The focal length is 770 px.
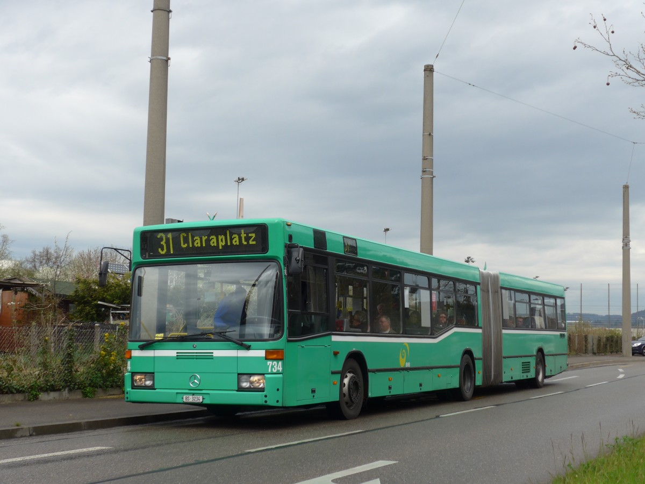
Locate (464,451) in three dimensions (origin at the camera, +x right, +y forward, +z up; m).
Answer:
(1.69, 9.23, -2.50)

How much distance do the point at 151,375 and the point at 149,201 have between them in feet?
11.2

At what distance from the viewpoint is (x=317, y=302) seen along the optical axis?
39.3ft

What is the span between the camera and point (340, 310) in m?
12.6

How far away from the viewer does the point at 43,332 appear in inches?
591

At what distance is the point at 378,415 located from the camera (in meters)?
14.1

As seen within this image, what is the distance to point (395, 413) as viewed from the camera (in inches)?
568

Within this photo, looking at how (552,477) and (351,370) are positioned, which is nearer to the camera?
(552,477)

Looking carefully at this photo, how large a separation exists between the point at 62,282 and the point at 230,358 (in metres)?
42.4

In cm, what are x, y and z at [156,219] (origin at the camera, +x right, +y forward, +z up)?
(-288, 1339, 39)

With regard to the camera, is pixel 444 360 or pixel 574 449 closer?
pixel 574 449

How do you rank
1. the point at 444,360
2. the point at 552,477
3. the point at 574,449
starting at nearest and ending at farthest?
the point at 552,477 < the point at 574,449 < the point at 444,360

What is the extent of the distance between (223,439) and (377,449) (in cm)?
214

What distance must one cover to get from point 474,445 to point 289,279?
3.43m

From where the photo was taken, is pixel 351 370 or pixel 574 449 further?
pixel 351 370

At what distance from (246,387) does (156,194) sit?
4.33m

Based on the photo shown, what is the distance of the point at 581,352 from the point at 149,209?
45.7m

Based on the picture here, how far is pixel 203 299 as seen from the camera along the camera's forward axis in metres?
11.1

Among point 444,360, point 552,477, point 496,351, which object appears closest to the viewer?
point 552,477

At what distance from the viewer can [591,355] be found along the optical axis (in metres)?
52.8

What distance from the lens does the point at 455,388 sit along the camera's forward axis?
17375 millimetres

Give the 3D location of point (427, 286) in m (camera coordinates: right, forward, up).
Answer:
(2.19, 16.23, -0.94)

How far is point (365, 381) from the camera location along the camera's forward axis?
13375 millimetres
